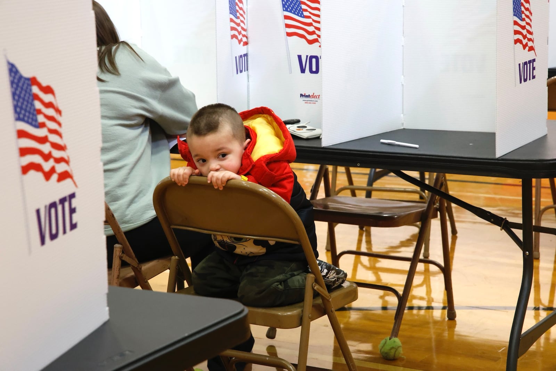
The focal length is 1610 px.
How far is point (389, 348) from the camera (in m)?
4.841
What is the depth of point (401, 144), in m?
4.725
